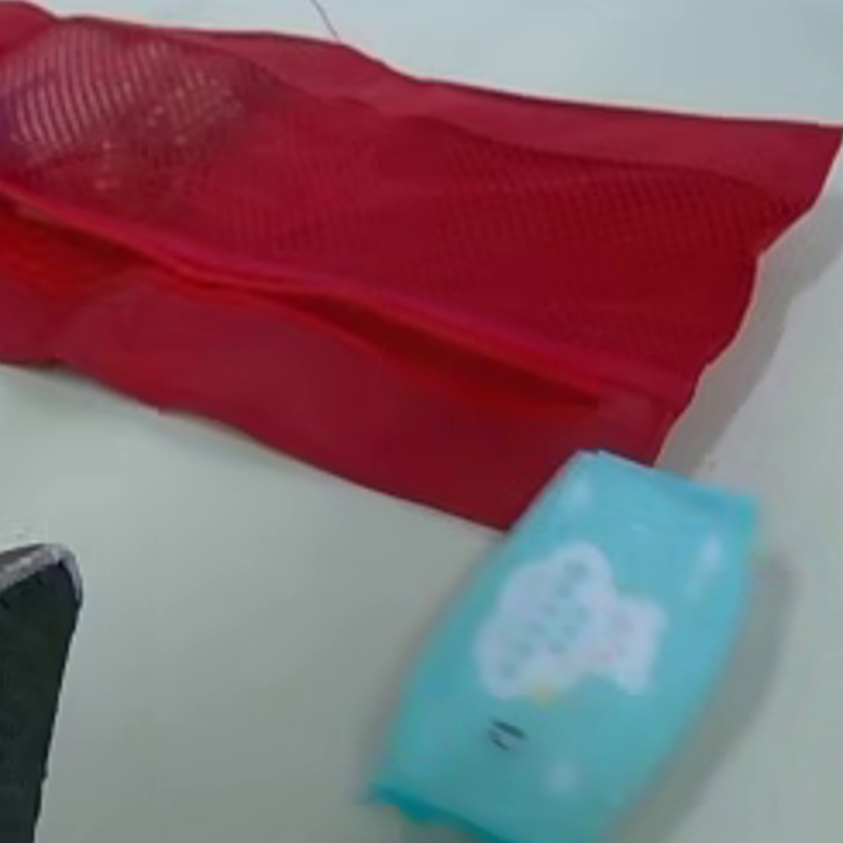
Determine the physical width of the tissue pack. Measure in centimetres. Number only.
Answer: 5
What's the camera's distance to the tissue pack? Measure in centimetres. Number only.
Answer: 25
